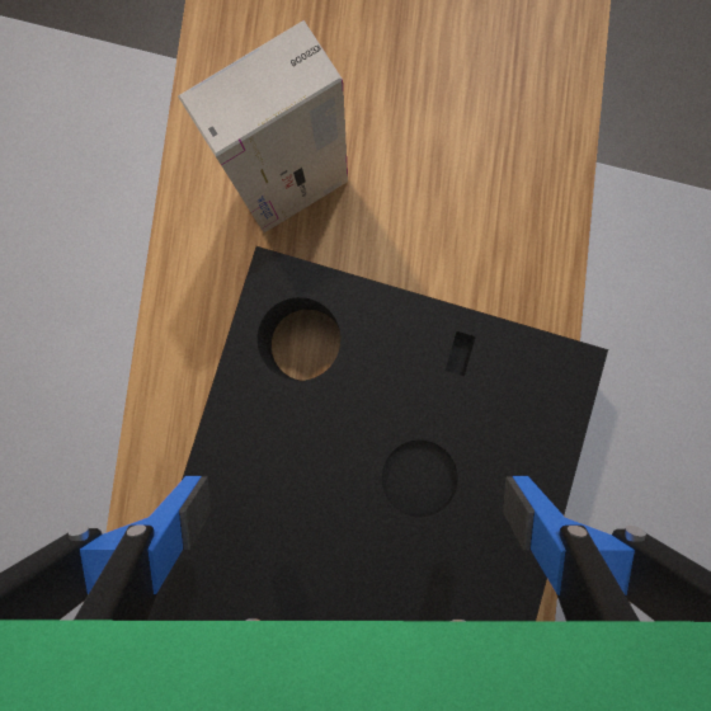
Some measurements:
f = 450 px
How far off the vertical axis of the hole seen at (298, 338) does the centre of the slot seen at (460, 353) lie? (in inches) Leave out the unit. 2.8
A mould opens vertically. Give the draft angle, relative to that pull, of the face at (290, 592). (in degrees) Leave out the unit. 90
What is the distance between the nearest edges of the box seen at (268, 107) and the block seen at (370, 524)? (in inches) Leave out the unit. 0.7
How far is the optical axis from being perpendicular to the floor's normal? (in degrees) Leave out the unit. 86
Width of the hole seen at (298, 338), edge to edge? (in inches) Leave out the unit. 1.5
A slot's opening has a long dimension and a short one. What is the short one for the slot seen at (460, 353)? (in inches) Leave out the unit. 0.3
